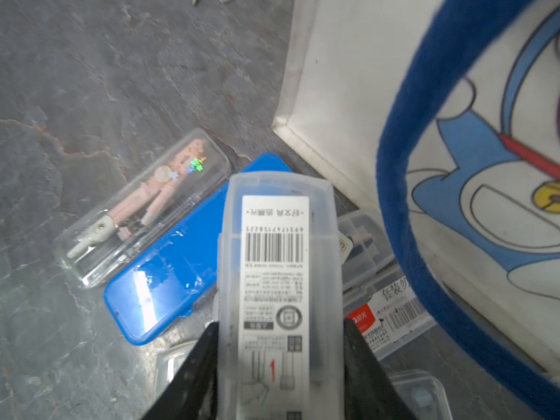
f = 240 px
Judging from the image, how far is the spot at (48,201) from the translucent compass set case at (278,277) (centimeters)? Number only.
23.9
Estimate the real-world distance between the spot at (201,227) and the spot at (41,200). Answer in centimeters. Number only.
15.2
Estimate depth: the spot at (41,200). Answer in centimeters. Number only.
20.1
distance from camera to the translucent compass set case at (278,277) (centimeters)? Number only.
7.3
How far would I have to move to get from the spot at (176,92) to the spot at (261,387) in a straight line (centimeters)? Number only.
24.6
